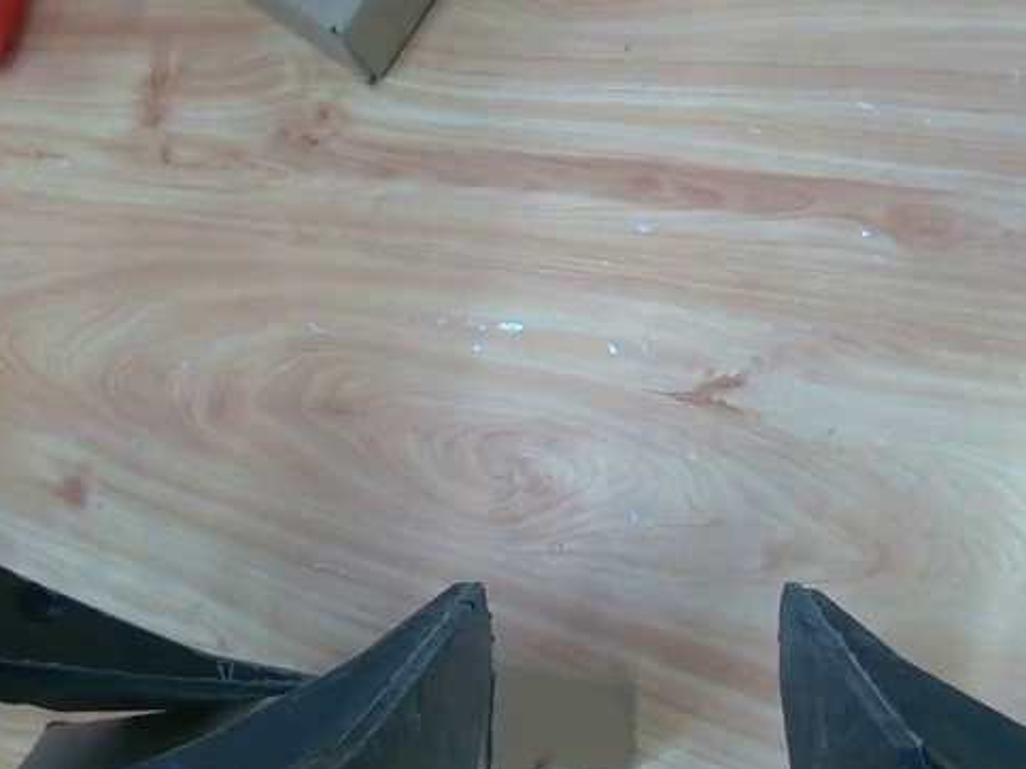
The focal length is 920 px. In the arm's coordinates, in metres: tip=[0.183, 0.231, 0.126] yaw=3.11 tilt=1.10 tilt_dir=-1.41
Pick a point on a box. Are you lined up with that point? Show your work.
Box: at (362, 43)
Going straight down, the gripper lands at: (760, 640)
Gap right in the picture ≈ -0.132 m
Gap up in the picture ≈ 0.210 m
Picture right, in the arm's axes = (cos(yaw), sin(yaw)) = (cos(3.11), sin(3.11)) = (-1.000, 0.032)
Picture up, in the arm's axes = (-sin(yaw), cos(yaw)) = (-0.032, -1.000)
Move = gap right * picture right + gap up * picture up = -0.132 * (-1.000, 0.032) + 0.210 * (-0.032, -1.000) = (0.125, -0.214) m
New position = tip + move = (0.183, 0.231) + (0.125, -0.214) = (0.308, 0.017) m
Length of the move = sqrt(0.125^2 + (-0.214)^2) = 0.248 m
Lined up (within 0.02 m)? 0.248 >= 0.02, so no
